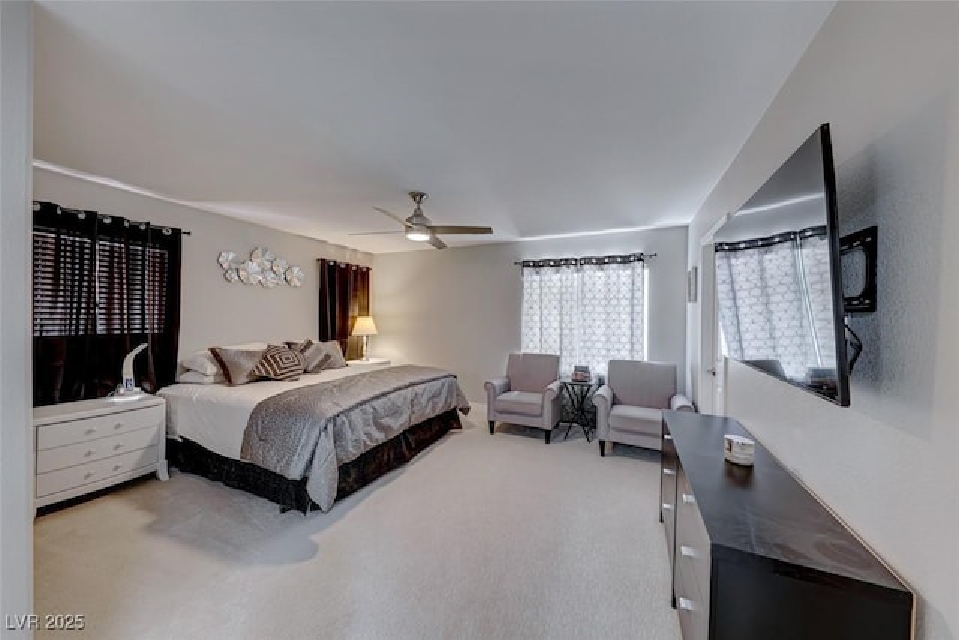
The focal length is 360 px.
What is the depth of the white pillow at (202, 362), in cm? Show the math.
Endpoints: (180, 366), (216, 361)
Real size ≈ 33.3 cm
Size in the image = √((216 − 180)² + (366 − 361)²) = 36 px
Depth = focal length × real size ÷ size in the image = 360 × 33.3 ÷ 36 = 333.0 cm
